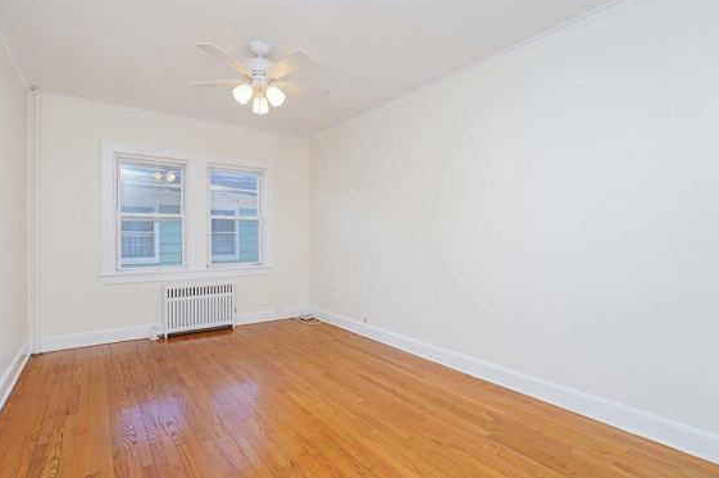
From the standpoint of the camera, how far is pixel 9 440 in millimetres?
2111

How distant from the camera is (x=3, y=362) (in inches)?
104

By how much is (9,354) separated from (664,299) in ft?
15.6

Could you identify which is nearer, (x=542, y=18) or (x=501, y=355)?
(x=542, y=18)

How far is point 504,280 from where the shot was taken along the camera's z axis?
309cm

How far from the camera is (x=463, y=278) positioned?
3.41m

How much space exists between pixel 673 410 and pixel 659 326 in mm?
493

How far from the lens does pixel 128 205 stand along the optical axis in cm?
425

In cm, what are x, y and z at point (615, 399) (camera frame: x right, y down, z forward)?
(167, 105, 250)

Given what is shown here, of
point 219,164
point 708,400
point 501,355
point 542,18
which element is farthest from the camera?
point 219,164

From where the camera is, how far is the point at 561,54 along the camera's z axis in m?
2.73

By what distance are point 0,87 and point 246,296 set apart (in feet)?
10.8

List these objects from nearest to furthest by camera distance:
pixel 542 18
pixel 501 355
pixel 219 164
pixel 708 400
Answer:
pixel 708 400
pixel 542 18
pixel 501 355
pixel 219 164

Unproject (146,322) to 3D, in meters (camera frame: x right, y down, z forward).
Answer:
(-2.58, 1.01, 4.29)

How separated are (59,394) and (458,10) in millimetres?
4063

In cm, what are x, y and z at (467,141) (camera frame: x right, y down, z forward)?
(96, -88, 335)

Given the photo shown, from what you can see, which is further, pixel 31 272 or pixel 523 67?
pixel 31 272

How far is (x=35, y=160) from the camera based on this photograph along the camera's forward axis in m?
3.57

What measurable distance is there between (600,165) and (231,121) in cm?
404

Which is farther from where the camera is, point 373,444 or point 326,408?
point 326,408

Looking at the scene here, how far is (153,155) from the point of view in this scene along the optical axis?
4.29 meters

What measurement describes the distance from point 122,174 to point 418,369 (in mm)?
3990

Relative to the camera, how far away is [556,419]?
257 centimetres
